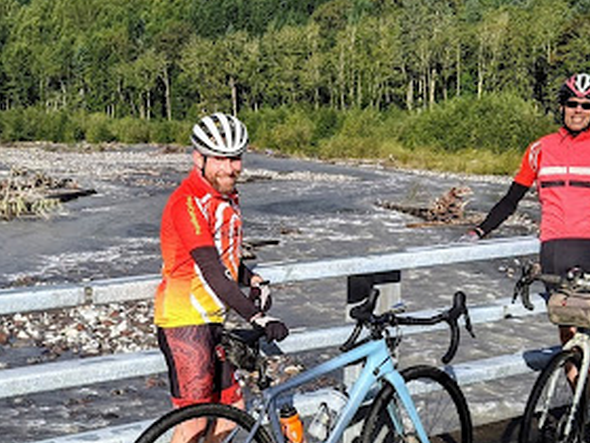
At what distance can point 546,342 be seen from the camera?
14345 mm

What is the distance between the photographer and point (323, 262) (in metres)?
5.03

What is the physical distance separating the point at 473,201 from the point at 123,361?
110 feet

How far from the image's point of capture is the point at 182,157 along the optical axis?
75.1 meters

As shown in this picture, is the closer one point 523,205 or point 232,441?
point 232,441

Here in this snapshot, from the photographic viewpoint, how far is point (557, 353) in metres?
5.43

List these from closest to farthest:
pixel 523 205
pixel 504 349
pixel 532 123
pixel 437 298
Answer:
1. pixel 504 349
2. pixel 437 298
3. pixel 523 205
4. pixel 532 123

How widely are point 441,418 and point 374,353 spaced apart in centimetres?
89

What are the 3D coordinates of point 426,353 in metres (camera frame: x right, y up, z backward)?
(1.72, -1.75, -13.39)

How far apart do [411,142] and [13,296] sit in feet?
205

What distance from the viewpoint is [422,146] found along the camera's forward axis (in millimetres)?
64014

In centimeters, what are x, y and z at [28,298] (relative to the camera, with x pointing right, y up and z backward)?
(-114, -33, -410)

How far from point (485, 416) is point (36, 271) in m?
15.3

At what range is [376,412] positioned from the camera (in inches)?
180

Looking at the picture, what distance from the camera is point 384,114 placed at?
81.3 m

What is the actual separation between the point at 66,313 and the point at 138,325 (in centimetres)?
153

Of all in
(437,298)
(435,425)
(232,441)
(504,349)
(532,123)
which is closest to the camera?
(232,441)

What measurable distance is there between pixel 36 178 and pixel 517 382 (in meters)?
30.1

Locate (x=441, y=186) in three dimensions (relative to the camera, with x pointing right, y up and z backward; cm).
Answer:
(630, 151, -4414)

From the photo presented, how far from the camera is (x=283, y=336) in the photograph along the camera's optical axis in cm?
400

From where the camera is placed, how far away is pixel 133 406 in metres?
10.8

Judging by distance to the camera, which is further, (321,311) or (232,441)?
(321,311)

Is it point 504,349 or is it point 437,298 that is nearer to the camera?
point 504,349
